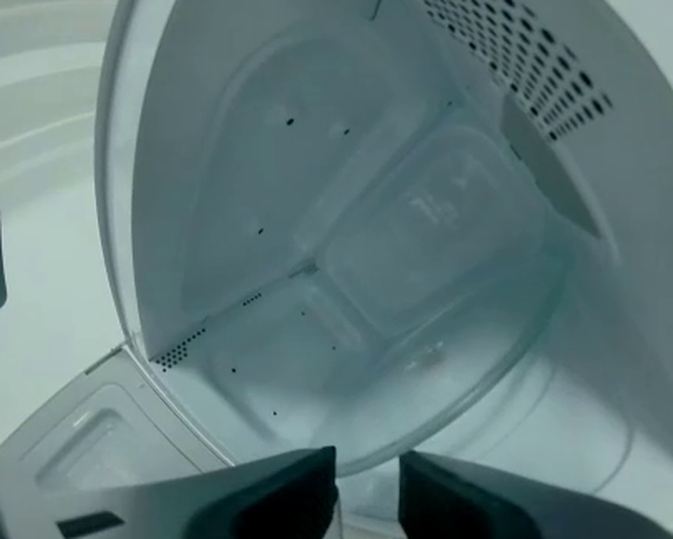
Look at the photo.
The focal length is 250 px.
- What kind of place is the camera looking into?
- It is looking into a pale, rounded appliance drum, which looks like the inside of a clothes dryer.
- nearer the camera? point (436, 271) or point (350, 354)
- Point (436, 271).
- At what distance from the camera does point (166, 301) appear? [centimeters] Roughly is fine.
- 14cm.
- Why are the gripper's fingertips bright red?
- They aren't red; the gripper's fingertips are black.
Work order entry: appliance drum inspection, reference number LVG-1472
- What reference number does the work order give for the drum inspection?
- LVG-1472
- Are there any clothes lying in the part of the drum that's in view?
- No, no clothes can be seen in it.
